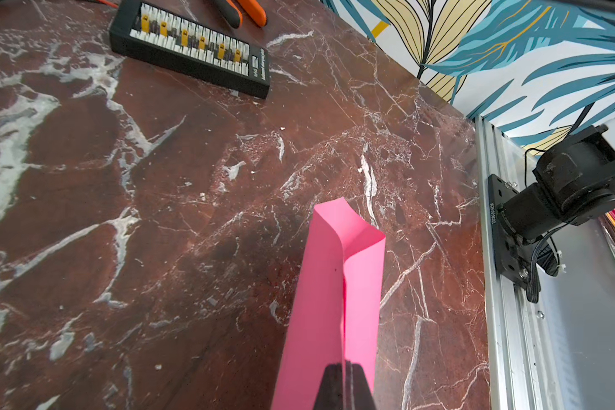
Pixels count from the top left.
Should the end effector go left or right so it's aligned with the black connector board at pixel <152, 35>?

Left.

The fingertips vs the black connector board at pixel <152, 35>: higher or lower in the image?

Lower.

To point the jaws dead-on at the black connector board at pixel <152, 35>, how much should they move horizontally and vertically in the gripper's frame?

Left: 7.1 inches, then up: 4.4 inches.

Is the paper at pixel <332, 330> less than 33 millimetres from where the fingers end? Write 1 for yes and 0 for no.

1

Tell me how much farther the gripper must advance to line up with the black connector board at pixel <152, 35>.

Approx. 9.8 inches.

